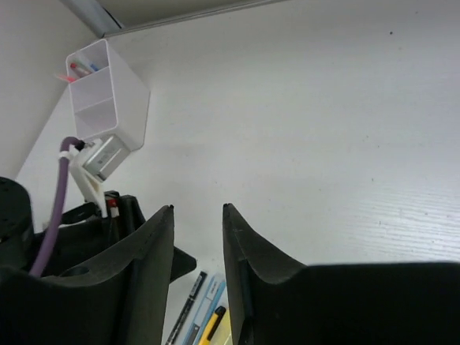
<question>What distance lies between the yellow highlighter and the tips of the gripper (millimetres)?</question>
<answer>The Euclidean distance from the gripper fingertips to the yellow highlighter is 272 mm.</answer>
